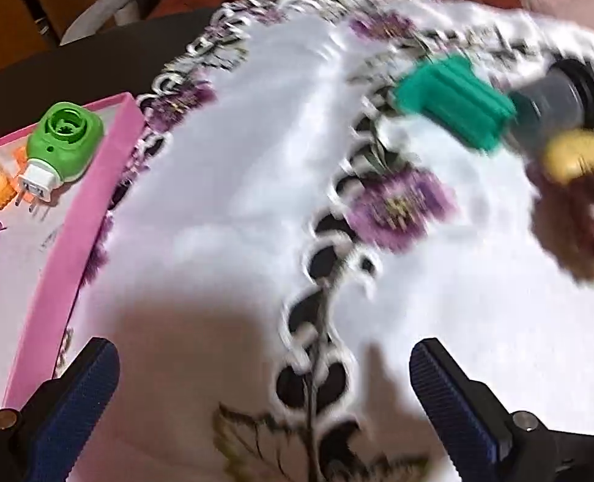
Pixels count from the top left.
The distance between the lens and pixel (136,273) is 19 centimetres.
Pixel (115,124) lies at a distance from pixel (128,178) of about 4 centimetres.
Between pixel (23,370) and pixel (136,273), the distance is 8 centimetres.
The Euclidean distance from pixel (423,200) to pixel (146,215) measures 16 centimetres.
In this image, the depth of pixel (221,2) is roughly 59 centimetres.
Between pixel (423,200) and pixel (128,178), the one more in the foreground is pixel (423,200).
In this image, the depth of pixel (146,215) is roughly 21 centimetres.
